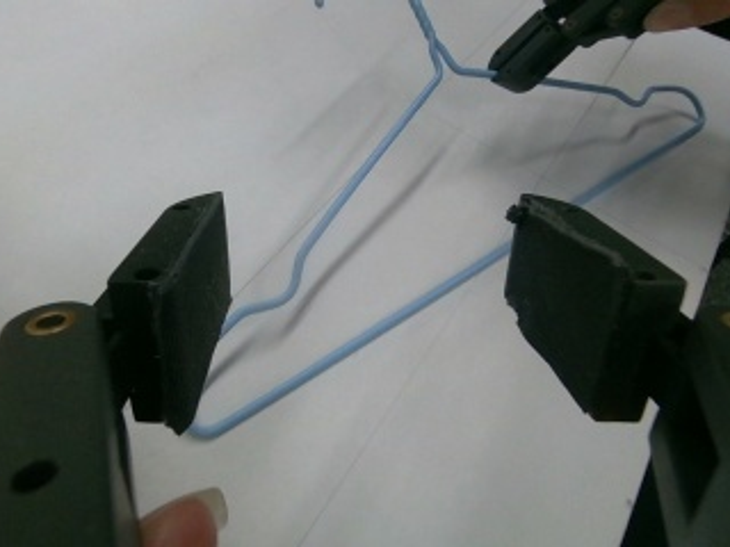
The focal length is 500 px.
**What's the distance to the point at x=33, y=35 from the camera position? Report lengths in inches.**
about 12.4in

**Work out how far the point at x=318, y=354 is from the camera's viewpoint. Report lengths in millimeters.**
about 233mm

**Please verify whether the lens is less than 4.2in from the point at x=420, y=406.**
no

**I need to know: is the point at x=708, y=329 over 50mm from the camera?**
yes

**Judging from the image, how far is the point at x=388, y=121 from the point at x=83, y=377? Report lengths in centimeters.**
about 28.8cm

